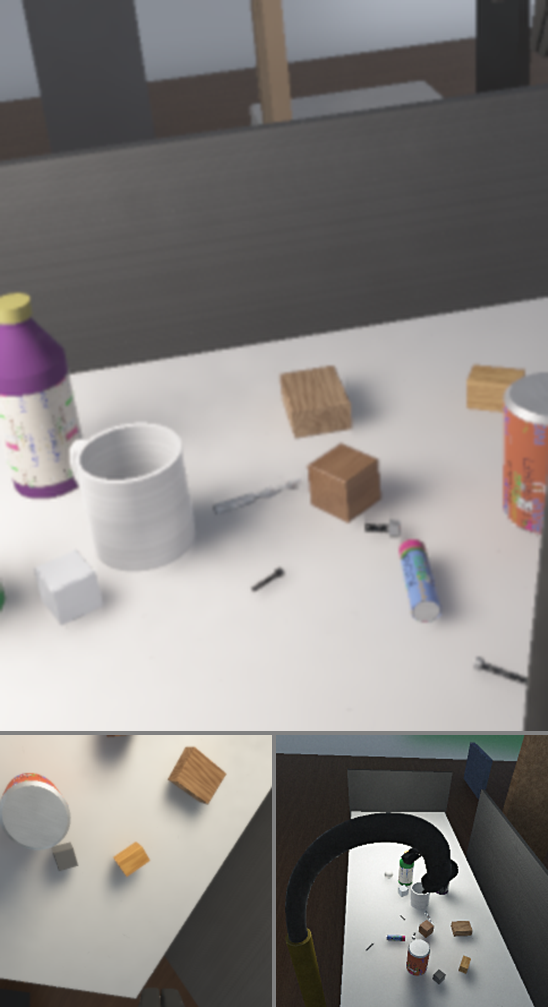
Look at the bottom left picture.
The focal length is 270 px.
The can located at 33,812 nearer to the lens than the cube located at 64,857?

yep

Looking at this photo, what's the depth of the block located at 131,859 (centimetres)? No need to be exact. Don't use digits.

forty-five centimetres

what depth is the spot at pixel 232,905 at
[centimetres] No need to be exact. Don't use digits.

seventy-nine centimetres

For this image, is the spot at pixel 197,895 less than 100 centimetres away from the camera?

yep

